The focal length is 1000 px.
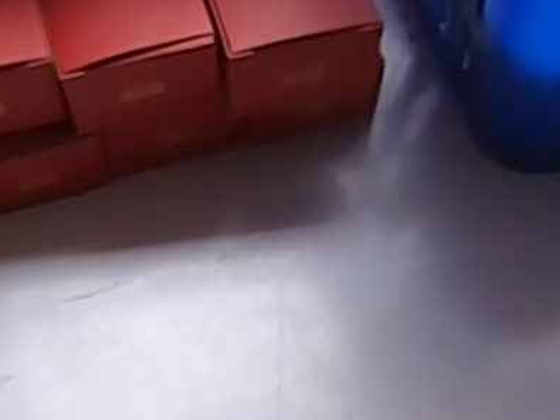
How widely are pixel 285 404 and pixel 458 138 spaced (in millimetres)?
130

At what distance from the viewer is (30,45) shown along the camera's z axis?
0.317m

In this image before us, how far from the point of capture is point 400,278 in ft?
1.156

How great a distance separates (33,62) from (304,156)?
114 mm

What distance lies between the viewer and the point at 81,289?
1.125 ft

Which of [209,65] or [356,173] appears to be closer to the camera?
[209,65]

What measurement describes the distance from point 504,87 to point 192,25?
107 millimetres

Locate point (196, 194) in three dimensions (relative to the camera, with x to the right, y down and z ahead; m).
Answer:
(-0.031, -0.005, 0.371)

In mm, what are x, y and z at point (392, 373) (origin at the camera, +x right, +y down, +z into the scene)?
(37, 54, 330)

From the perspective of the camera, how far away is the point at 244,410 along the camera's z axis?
319 millimetres

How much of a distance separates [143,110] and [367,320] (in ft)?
0.340

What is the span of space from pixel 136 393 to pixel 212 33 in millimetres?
118

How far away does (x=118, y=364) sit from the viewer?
0.326 metres

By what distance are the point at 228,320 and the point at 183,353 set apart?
1.9 centimetres

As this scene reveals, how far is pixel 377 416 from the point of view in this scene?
320mm

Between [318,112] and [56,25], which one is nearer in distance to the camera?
[56,25]

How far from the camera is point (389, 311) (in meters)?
0.344

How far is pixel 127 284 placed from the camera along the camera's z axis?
0.344 meters

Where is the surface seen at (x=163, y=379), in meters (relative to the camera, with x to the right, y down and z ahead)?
(-0.038, 0.055, 0.323)

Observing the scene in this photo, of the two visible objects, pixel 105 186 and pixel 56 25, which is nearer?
pixel 56 25

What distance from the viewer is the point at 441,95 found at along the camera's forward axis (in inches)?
15.66
